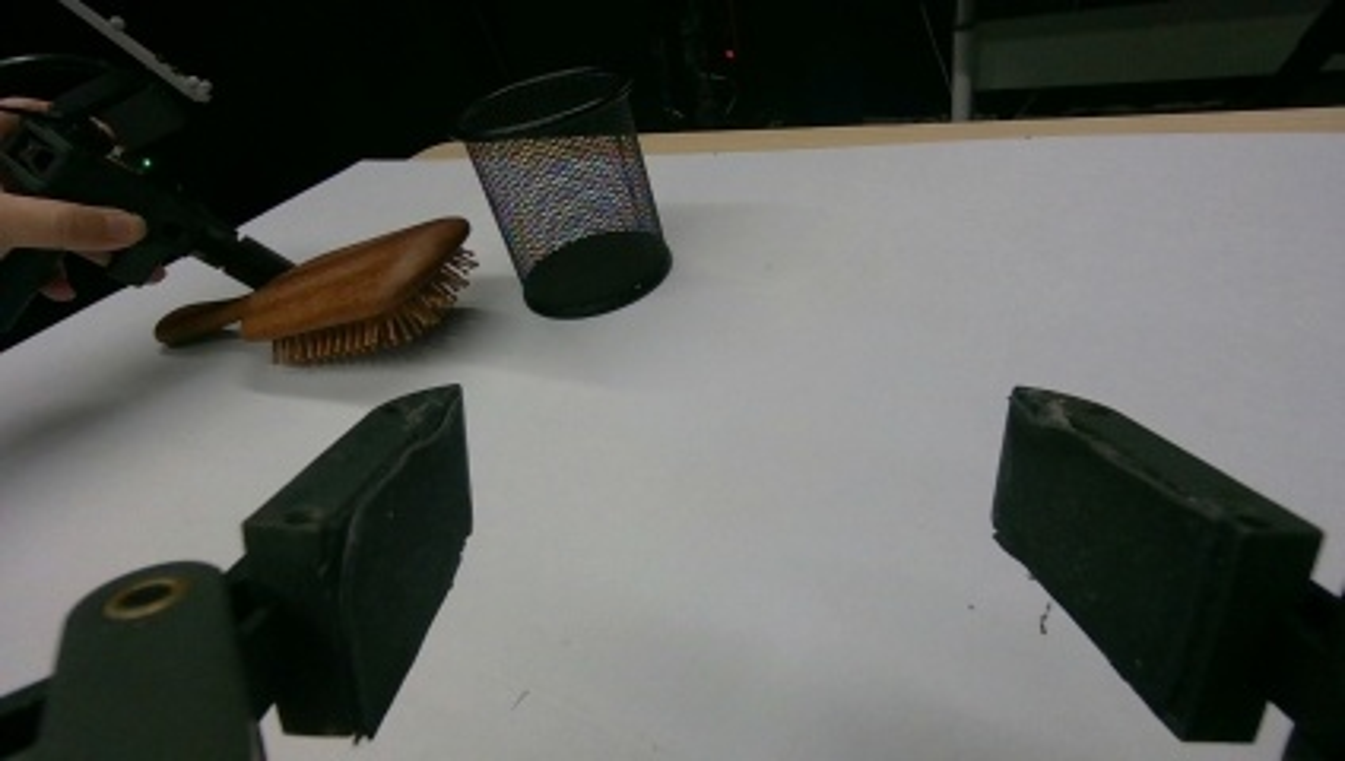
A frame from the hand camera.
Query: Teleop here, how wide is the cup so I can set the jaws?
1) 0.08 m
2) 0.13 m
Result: 1)
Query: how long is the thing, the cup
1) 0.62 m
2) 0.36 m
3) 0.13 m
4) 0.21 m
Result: 3)
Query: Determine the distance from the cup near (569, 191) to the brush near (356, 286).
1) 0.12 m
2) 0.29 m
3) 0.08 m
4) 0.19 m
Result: 1)
